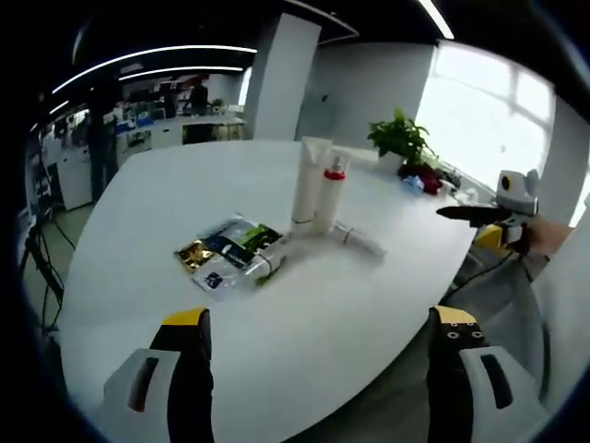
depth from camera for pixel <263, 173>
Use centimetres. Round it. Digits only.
61
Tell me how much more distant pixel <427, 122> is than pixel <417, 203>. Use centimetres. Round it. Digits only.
111
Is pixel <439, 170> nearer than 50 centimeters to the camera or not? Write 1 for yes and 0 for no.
0
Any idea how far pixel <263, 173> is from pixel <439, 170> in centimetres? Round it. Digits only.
136
